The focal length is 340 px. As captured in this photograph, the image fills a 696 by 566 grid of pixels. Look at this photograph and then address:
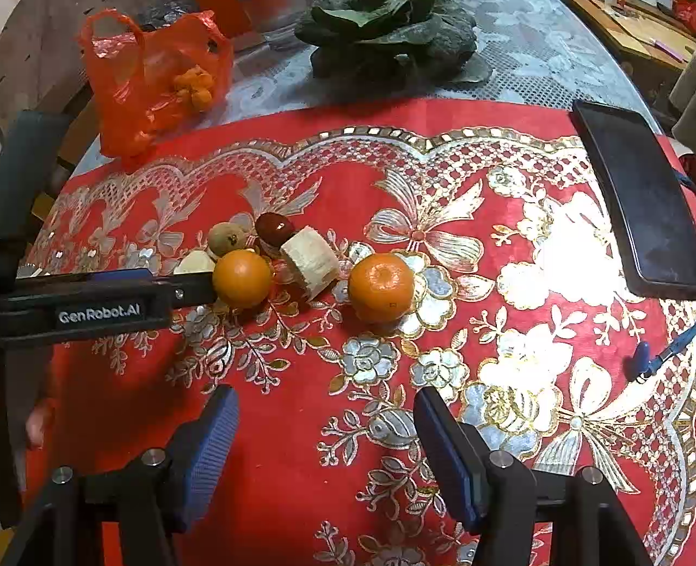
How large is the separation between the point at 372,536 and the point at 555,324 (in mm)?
137

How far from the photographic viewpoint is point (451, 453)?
0.078 meters

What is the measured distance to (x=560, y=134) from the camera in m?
0.193

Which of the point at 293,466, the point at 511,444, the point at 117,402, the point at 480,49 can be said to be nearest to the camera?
the point at 511,444

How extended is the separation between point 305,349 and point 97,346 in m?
0.197

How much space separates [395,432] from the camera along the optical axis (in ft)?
0.477

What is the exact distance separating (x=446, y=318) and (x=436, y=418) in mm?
76

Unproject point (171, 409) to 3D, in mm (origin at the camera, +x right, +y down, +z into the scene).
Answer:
(-111, 80, 179)

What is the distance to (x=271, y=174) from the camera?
0.796 ft

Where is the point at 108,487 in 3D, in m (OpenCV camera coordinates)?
(-0.059, 0.050, 0.055)

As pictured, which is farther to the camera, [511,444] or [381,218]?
[381,218]

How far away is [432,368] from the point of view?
0.154 meters

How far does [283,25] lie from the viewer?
321mm

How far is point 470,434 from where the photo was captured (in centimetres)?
8.8

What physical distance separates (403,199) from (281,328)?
107 millimetres

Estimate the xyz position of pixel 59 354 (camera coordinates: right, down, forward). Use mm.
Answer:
(-291, 68, 237)

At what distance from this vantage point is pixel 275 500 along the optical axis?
0.467 ft

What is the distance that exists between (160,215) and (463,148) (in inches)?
10.12

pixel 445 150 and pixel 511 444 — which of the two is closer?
pixel 511 444

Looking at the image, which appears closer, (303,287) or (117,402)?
(303,287)

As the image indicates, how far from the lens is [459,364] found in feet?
0.497

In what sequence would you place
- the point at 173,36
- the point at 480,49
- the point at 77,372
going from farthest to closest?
the point at 173,36 → the point at 480,49 → the point at 77,372

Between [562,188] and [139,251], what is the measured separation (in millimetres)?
331
